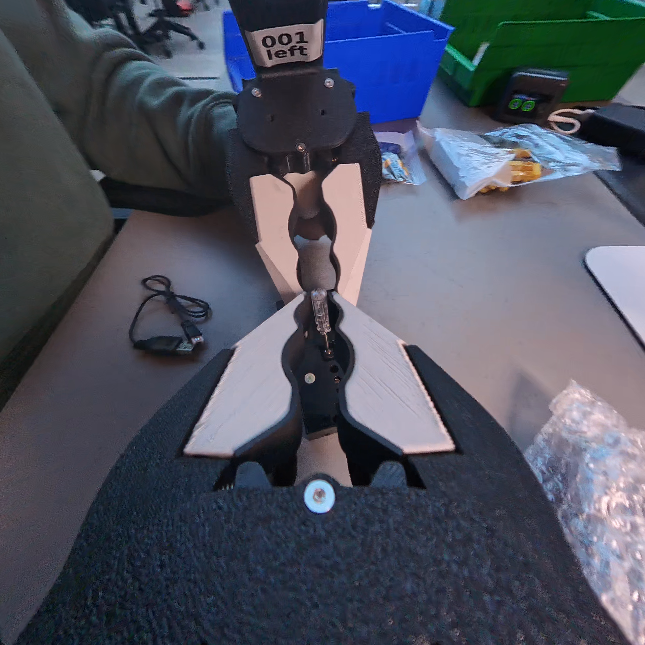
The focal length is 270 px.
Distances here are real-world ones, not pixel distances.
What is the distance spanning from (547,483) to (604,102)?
687mm

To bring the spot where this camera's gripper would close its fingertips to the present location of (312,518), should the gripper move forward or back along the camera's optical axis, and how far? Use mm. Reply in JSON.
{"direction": "back", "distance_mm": 103}

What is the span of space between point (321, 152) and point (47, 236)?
9.13 inches

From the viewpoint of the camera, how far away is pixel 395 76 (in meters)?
0.383

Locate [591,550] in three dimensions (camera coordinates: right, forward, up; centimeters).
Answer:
(12.4, 12.4, -10.5)

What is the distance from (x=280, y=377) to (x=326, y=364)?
0.346 ft

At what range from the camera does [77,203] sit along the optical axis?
243 millimetres

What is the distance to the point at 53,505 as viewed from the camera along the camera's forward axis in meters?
0.164

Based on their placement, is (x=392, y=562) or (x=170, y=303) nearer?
(x=392, y=562)

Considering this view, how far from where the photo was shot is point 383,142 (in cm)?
36.5

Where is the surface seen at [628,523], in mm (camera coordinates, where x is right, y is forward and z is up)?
(143, 126, -94)

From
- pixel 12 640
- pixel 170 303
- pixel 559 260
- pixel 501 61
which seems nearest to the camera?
pixel 12 640

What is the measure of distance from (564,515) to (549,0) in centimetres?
83.5

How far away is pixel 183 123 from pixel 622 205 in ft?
1.629

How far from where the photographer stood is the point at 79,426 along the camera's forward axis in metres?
0.189

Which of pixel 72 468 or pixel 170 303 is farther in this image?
pixel 170 303

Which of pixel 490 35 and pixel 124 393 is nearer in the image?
pixel 124 393

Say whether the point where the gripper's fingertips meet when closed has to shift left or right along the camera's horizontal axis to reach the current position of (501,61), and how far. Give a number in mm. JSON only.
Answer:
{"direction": "right", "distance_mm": 272}

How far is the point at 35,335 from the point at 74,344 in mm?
28

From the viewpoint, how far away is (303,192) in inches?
7.39

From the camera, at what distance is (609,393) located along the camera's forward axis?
0.650 feet

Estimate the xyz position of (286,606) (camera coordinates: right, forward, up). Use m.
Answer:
(-0.005, 0.039, -0.041)

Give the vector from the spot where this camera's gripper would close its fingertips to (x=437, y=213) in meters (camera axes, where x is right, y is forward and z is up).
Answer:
(0.133, 0.161, 0.112)

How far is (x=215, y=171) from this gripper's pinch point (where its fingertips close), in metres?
0.222

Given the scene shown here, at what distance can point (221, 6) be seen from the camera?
12.241ft

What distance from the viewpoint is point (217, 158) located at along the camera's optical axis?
26.7cm

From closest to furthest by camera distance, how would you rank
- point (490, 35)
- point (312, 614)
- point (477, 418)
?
point (312, 614)
point (477, 418)
point (490, 35)
